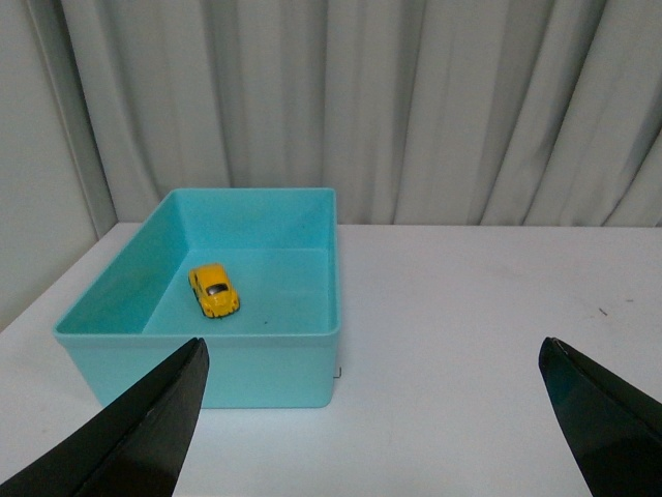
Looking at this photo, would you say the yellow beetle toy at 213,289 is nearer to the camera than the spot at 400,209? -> Yes.
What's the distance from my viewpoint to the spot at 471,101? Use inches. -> 22.7in.
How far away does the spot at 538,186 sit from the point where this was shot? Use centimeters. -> 65.4cm.
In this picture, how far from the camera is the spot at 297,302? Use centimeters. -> 52.4cm.
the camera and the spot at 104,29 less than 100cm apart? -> Yes.
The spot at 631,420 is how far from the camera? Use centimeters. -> 7.4cm.
